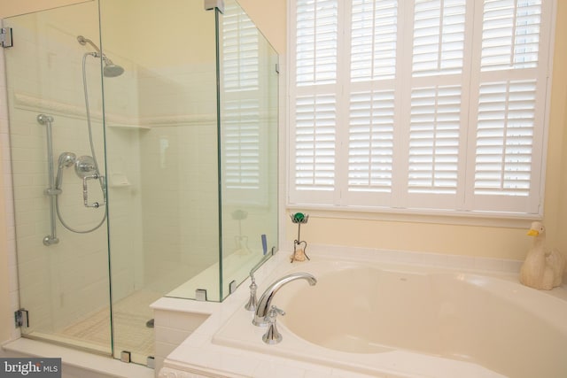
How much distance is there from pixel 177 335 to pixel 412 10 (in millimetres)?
2125

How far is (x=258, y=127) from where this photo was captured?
1751 millimetres

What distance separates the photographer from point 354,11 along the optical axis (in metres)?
1.80

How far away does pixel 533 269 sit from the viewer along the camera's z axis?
1462mm

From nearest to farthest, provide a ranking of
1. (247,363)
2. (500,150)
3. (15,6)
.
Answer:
(247,363)
(500,150)
(15,6)

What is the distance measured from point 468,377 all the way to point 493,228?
1.16 meters

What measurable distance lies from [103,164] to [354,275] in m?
1.82

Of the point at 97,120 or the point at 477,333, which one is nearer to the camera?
the point at 477,333

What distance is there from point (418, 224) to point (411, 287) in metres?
0.39

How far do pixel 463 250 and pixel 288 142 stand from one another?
1.28 meters

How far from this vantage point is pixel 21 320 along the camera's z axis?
5.74 ft

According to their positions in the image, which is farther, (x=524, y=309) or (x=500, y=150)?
(x=500, y=150)

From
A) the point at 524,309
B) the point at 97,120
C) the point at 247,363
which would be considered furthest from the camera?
the point at 97,120

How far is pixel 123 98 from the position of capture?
81.0 inches

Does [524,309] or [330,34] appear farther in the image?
[330,34]

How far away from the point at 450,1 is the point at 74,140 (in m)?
2.42

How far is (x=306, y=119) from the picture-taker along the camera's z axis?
6.39 feet

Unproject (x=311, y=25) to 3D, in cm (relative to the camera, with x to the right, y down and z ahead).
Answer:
(18, -106, 189)

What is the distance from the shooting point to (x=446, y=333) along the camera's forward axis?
5.12 ft

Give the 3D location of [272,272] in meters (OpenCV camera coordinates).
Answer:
(-0.06, 0.48, 1.69)

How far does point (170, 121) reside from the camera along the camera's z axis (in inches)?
79.6

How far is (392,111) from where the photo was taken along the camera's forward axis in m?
1.78

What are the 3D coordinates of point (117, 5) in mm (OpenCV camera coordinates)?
(-1048, -1157, 1839)
